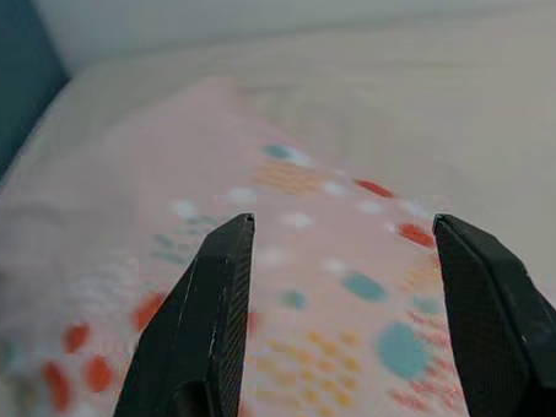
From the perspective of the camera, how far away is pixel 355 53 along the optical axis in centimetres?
86.6

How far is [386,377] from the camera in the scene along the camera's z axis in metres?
0.28

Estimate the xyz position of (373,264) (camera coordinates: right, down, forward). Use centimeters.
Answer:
(6.6, 3.8, 34.2)

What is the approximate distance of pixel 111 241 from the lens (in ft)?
1.33

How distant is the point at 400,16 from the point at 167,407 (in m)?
1.00

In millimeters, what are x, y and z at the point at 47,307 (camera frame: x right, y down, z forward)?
(-177, 75, 395)

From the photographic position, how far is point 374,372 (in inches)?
11.34

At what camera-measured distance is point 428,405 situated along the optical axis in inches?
10.84

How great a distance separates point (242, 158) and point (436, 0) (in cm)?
68.0

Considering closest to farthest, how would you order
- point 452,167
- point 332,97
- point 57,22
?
1. point 452,167
2. point 332,97
3. point 57,22

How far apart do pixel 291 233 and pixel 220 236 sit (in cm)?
27.1

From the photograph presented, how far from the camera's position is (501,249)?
92 millimetres

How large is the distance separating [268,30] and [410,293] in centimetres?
76.8

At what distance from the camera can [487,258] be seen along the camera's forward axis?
8.7cm

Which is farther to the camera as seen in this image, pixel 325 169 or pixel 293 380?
pixel 325 169

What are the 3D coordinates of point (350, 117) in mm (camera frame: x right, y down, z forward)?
(112, -141, 757)

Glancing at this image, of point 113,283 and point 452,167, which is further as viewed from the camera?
point 452,167

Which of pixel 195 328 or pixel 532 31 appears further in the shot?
pixel 532 31

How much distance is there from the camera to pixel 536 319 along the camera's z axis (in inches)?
2.96

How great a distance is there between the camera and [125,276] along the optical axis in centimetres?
37.3

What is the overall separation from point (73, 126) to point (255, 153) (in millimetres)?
498

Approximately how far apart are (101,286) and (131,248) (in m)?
0.04

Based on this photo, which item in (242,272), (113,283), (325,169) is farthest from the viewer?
(325,169)
